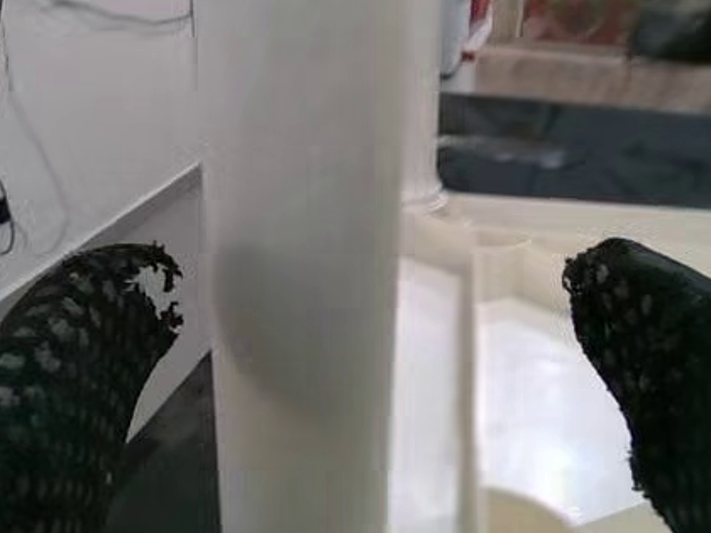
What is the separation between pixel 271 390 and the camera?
0.334 feet

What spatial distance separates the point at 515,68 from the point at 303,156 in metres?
1.03

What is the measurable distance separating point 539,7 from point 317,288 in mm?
1058

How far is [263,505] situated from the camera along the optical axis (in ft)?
0.37

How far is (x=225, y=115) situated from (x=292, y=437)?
0.05 metres

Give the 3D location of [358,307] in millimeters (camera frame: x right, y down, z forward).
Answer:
(0, 6, 105)

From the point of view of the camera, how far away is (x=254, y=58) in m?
0.09

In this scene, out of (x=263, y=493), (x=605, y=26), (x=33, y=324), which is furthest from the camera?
(x=605, y=26)

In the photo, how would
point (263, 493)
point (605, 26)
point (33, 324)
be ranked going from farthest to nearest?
1. point (605, 26)
2. point (263, 493)
3. point (33, 324)

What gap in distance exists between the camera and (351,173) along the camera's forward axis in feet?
0.33

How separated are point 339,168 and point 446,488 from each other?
7.26 inches

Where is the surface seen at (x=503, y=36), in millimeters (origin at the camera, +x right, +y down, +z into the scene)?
(233, -363, 1083)

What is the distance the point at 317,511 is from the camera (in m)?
0.11

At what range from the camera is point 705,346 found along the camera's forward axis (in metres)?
0.08

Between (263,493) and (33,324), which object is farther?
(263,493)

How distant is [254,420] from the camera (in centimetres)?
10.6

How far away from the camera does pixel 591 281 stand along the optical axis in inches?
3.85

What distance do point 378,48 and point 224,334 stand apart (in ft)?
0.15

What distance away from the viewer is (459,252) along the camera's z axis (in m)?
0.40

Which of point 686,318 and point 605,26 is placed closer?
point 686,318

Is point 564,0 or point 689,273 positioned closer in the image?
point 689,273

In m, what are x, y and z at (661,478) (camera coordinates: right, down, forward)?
(0.035, 0.024, 0.083)

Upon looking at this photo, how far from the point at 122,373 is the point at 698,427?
2.51 inches
